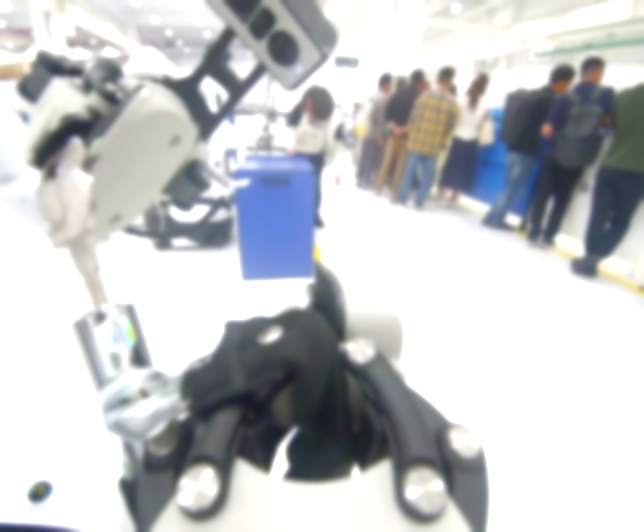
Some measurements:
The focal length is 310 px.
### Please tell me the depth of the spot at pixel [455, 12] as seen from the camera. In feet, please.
16.8 feet

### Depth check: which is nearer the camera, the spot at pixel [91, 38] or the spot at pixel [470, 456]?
the spot at pixel [470, 456]

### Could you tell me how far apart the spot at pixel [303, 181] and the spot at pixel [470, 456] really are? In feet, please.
5.5 feet

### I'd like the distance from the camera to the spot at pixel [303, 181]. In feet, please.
5.5 feet

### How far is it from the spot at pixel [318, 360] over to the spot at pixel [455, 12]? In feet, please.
22.9 feet

